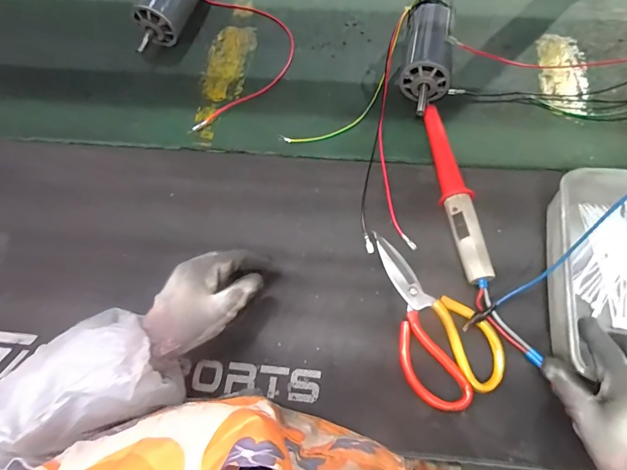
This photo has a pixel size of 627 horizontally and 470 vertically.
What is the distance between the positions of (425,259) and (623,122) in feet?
1.185

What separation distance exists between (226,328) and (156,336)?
11.1 cm

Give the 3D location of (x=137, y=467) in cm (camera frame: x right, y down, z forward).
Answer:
(-10.2, 13.6, 22.5)

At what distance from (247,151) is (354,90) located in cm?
19.2

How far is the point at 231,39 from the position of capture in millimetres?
621

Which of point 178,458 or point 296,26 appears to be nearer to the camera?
point 178,458

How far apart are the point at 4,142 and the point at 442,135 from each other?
24.06 inches

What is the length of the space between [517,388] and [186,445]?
12.31 inches

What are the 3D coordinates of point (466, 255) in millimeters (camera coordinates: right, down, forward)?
(171, 23, 393)

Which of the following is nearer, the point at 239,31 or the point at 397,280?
the point at 397,280

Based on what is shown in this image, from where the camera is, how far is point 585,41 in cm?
54.5

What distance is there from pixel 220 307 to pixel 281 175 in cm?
21.5

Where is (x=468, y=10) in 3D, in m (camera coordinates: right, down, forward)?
(0.260, -0.376, 0.587)

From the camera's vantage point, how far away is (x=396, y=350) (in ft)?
1.278

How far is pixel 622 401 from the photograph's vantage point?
0.262 meters

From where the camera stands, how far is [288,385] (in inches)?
15.56

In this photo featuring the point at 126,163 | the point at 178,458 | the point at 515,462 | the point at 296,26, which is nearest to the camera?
the point at 178,458

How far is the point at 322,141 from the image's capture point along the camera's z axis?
20.70 inches

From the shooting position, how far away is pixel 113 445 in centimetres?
24.9

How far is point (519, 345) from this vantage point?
1.207ft

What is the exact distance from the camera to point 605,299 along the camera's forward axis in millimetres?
372

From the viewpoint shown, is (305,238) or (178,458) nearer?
(178,458)

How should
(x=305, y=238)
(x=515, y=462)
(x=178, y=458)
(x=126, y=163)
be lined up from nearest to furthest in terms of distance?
1. (x=178, y=458)
2. (x=515, y=462)
3. (x=305, y=238)
4. (x=126, y=163)
